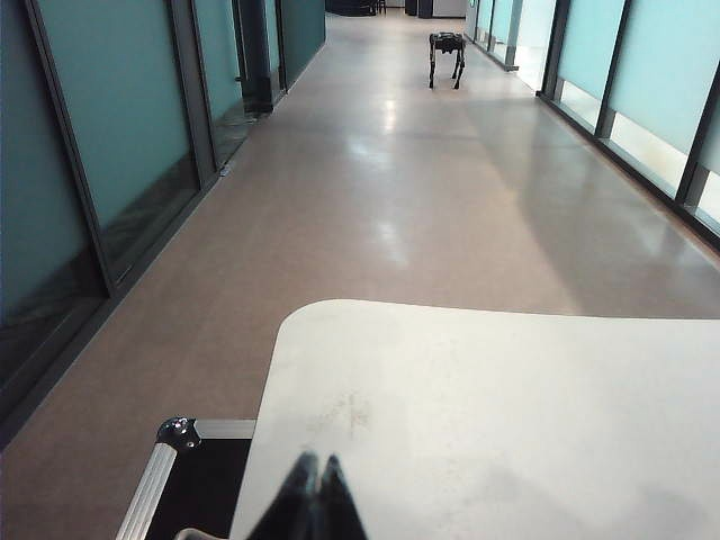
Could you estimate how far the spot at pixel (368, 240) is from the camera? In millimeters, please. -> 2248 mm
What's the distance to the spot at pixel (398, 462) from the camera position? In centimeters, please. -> 28.1 cm
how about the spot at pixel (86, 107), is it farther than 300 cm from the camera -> no
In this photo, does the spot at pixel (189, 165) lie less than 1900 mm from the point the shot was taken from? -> no
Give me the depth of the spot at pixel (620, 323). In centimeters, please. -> 39.8 cm
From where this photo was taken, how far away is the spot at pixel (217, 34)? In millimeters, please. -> 3082 mm
